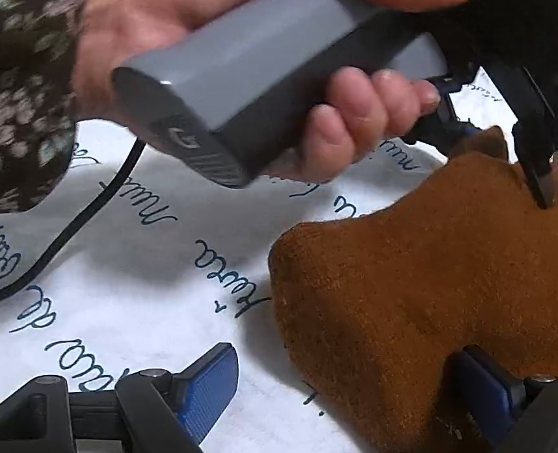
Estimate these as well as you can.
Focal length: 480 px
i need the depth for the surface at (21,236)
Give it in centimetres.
19.9 centimetres from the camera.
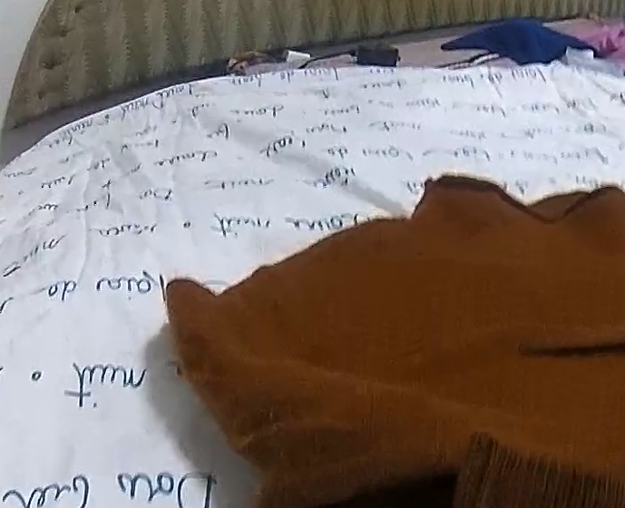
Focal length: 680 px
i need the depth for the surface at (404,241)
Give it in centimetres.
36.1 centimetres from the camera.
